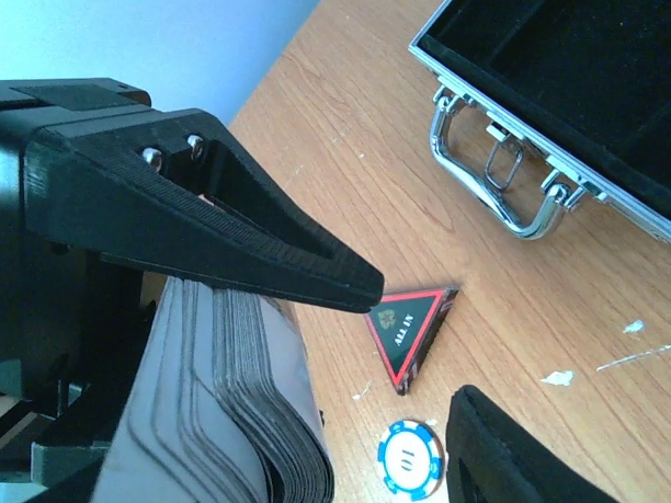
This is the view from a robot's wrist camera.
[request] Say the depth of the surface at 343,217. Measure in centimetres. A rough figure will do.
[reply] The depth is 32 cm.
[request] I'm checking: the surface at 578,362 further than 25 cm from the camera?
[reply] no
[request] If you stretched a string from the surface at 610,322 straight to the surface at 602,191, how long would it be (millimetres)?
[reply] Roughly 59 mm.
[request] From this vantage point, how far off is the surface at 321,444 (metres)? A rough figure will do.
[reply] The camera is 0.08 m from the surface at 321,444.
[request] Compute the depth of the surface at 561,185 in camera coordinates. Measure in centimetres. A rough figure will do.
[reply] Close to 19 cm.
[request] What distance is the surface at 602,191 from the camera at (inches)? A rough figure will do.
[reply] Roughly 7 in.
